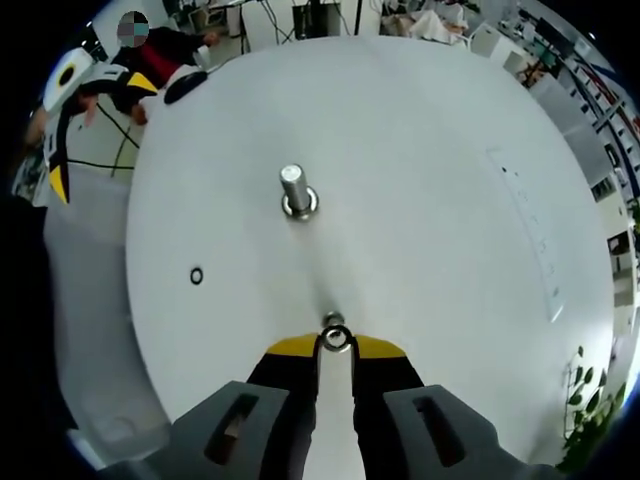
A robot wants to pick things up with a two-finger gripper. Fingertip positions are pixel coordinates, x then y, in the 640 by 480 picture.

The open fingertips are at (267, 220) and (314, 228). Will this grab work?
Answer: No

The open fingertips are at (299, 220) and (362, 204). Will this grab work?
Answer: No

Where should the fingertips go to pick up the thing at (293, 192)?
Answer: [[274, 196], [321, 189]]

